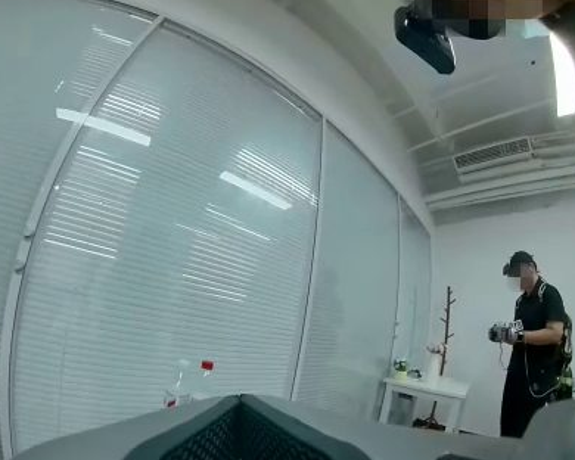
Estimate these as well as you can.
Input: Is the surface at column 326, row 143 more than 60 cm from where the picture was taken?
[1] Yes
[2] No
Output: [1] Yes
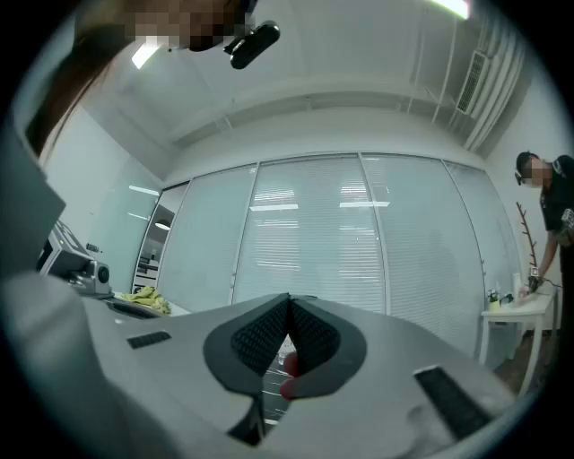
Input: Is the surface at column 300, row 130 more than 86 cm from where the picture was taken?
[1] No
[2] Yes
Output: [2] Yes
